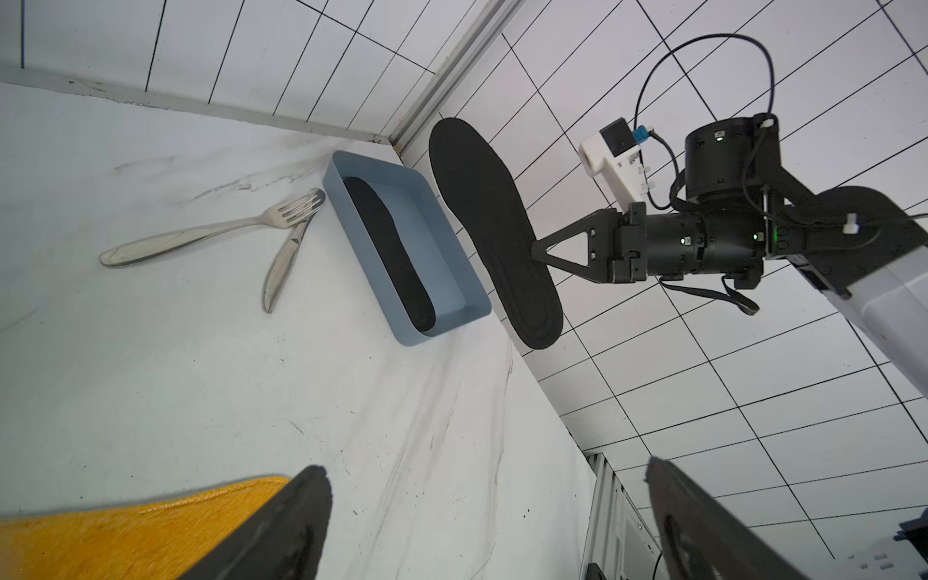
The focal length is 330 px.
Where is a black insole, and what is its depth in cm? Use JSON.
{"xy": [475, 182], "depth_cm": 29.8}
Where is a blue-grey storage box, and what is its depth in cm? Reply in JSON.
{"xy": [440, 260], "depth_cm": 54.8}
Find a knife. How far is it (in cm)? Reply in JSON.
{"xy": [282, 264], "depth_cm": 34.2}
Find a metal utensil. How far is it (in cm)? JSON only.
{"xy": [285, 214], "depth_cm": 37.0}
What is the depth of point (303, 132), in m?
0.455
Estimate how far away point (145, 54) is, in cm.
31.7
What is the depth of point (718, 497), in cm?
56.3
